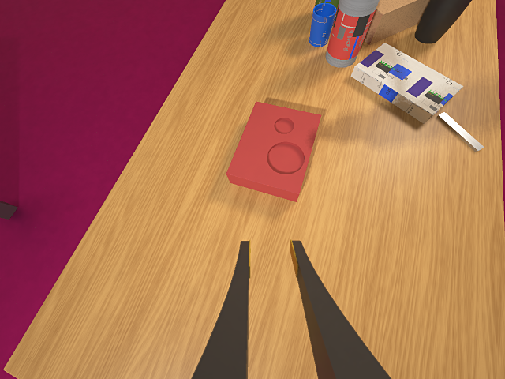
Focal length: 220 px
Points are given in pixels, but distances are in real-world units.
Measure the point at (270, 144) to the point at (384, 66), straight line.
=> ~0.241 meters
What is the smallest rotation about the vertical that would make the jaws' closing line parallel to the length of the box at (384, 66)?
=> ~49°
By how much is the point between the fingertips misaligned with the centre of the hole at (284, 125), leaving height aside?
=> ~0.186 meters
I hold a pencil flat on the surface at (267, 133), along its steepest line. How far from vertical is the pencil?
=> ~90°
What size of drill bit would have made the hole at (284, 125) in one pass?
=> ~0.029 meters
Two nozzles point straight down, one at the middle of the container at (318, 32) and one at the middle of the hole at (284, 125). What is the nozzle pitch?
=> ~0.233 meters
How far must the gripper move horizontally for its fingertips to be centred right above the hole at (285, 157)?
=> ~0.134 meters
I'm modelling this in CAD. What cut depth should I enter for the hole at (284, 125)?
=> ~0.005 meters
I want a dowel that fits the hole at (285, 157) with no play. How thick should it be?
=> ~0.051 meters
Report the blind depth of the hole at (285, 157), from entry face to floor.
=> ~0.005 meters
